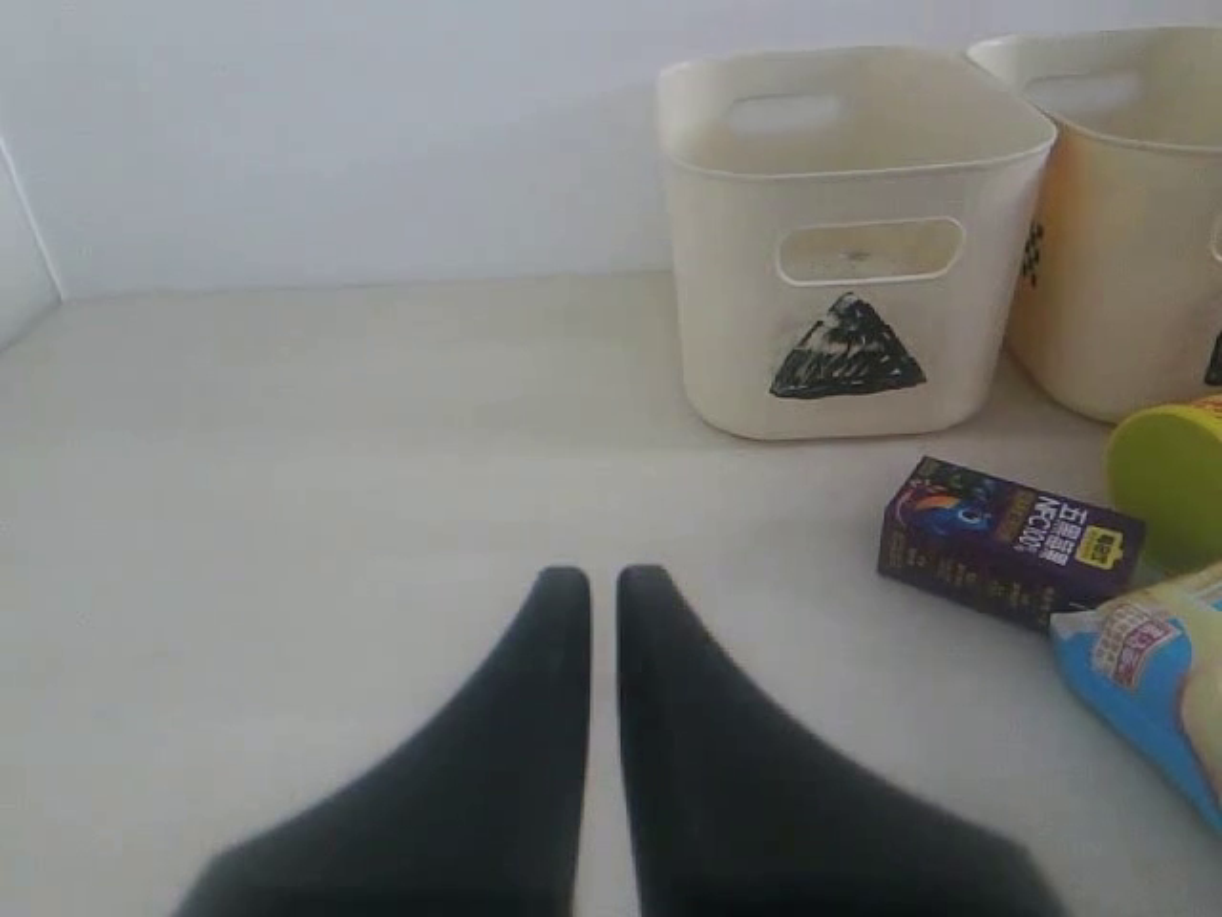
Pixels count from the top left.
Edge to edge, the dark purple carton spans 5.4 centimeters.
